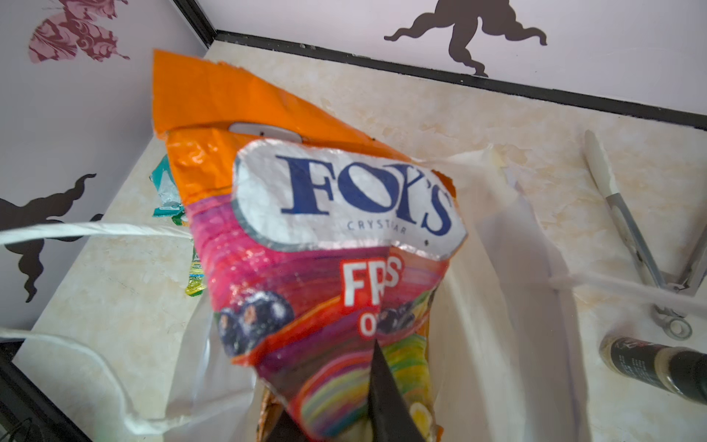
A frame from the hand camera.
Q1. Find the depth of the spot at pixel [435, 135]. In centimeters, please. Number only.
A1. 41.2

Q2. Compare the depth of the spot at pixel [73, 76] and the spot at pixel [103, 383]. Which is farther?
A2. spot at pixel [73, 76]

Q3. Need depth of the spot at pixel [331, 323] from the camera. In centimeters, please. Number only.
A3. 6.5

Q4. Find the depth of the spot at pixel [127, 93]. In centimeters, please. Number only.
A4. 52.8

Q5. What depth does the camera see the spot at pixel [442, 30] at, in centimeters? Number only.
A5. 41.8

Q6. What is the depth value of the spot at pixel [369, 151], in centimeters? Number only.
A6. 9.3

